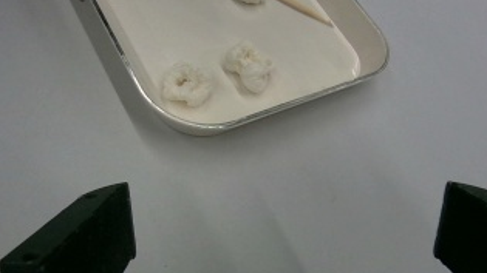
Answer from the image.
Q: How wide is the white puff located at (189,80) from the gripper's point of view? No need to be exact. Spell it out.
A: Twenty-two millimetres.
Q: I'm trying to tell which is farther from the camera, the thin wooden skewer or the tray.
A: The thin wooden skewer.
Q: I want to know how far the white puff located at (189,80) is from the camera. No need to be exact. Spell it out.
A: One hundred fifty-six millimetres.
